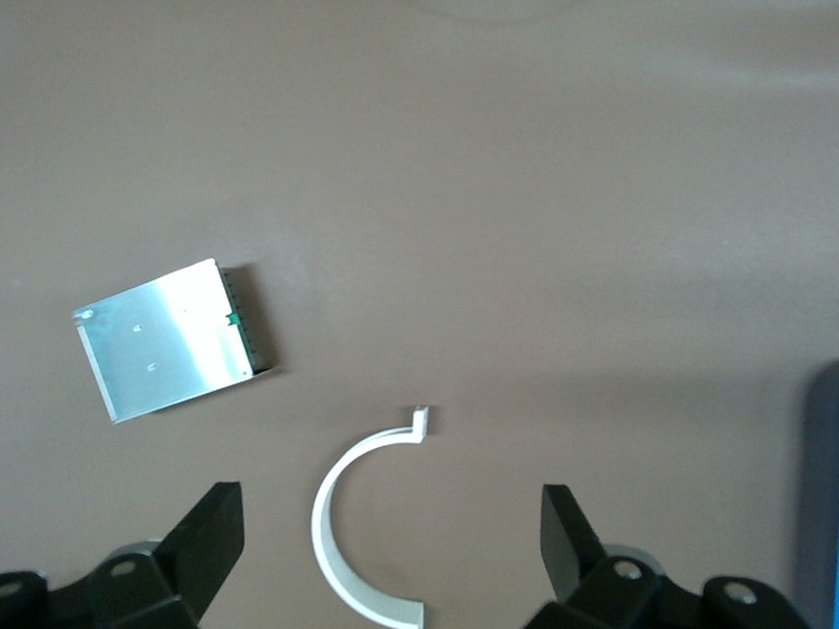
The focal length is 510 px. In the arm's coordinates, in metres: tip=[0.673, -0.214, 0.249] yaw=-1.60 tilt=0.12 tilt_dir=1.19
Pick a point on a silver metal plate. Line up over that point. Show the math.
Silver metal plate: at (164, 341)
Going straight down, the gripper lands at: (447, 381)
Offset right in the picture ~ -0.222 m
Offset up in the picture ~ 0.037 m
Picture right, in the arm's axes = (cos(yaw), sin(yaw)) = (cos(-1.60), sin(-1.60)) = (-0.029, -1.000)
Picture up, in the arm's axes = (-sin(yaw), cos(yaw)) = (1.000, -0.029)
Move = offset right * picture right + offset up * picture up = -0.222 * (-0.029, -1.000) + 0.037 * (1.000, -0.029) = (0.043, 0.221) m
Target = tip + move = (0.673, -0.214) + (0.043, 0.221) = (0.716, 0.007) m
Length of the move = sqrt(0.043**2 + 0.221**2) = 0.225 m
Already lined up (within 0.02 m)? 0.225 >= 0.02, so no
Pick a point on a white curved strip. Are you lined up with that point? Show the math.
White curved strip: at (354, 595)
Going straight down, the gripper lands at: (447, 381)
Offset right in the picture ~ -0.078 m
Offset up in the picture ~ -0.177 m
Picture right, in the arm's axes = (cos(yaw), sin(yaw)) = (cos(-1.60), sin(-1.60)) = (-0.029, -1.000)
Picture up, in the arm's axes = (-sin(yaw), cos(yaw)) = (1.000, -0.029)
Move = offset right * picture right + offset up * picture up = -0.078 * (-0.029, -1.000) + (-0.177) * (1.000, -0.029) = (-0.175, 0.083) m
Target = tip + move = (0.673, -0.214) + (-0.175, 0.083) = (0.498, -0.131) m
Length of the move = sqrt((-0.175)**2 + 0.083**2) = 0.194 m
Lined up (within 0.02 m)? 0.194 >= 0.02, so no
